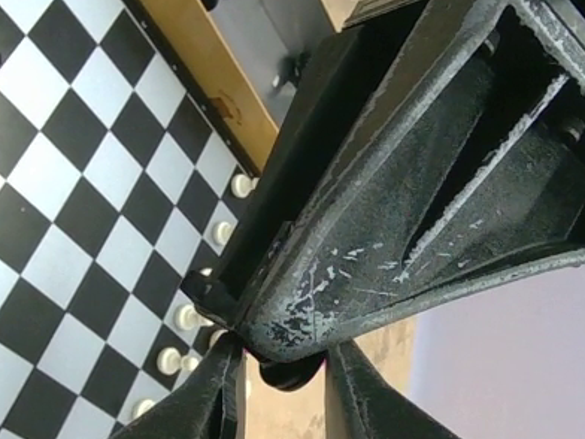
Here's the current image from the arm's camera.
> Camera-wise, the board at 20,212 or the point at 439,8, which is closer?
point at 439,8
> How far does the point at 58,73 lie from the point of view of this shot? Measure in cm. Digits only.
32.7
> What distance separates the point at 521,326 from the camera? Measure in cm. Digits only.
72.9
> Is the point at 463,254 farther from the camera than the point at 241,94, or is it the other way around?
point at 241,94
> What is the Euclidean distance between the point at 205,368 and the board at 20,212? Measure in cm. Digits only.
22.5
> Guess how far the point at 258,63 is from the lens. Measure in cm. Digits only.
50.0
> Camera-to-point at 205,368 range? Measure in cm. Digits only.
11.3
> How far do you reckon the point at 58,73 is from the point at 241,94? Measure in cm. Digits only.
12.1
